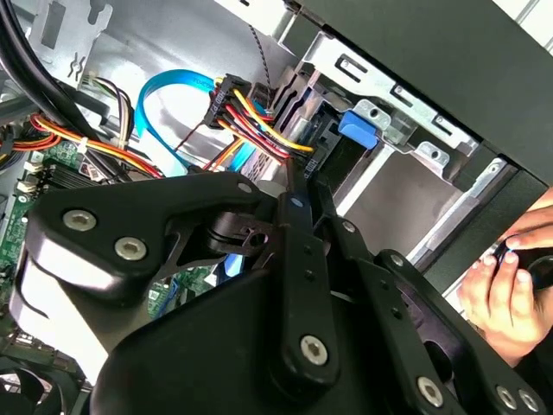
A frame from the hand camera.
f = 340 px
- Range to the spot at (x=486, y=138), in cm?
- 13.7cm
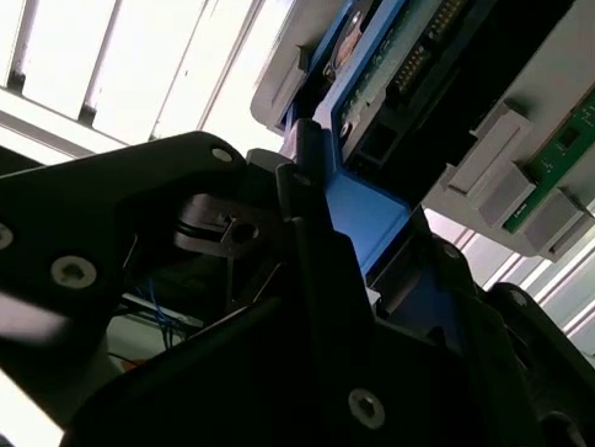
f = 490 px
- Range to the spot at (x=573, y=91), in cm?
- 25.2cm
